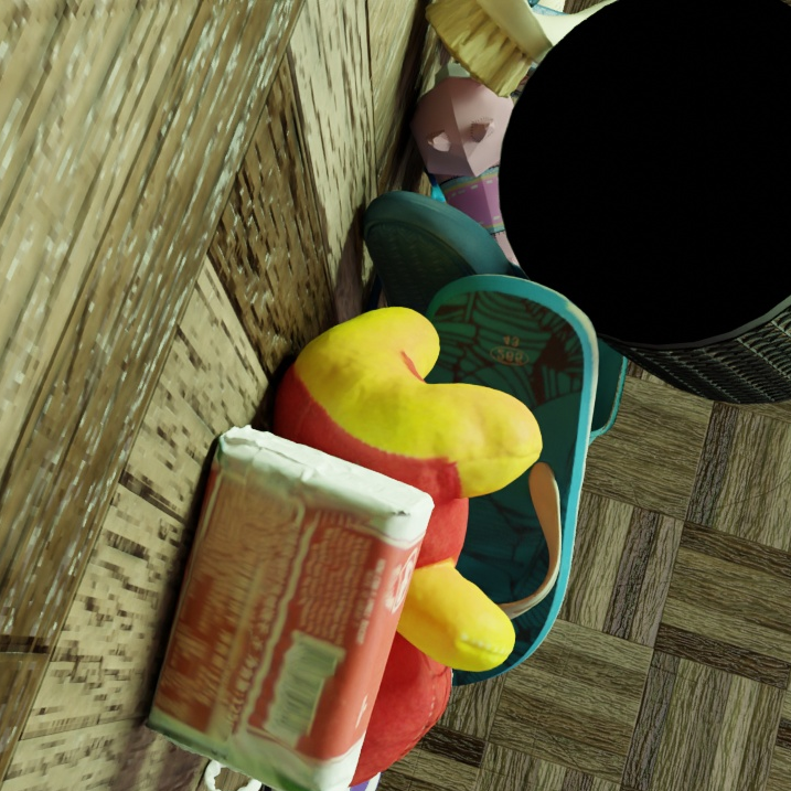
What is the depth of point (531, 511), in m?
0.498
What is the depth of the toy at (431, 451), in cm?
44.2
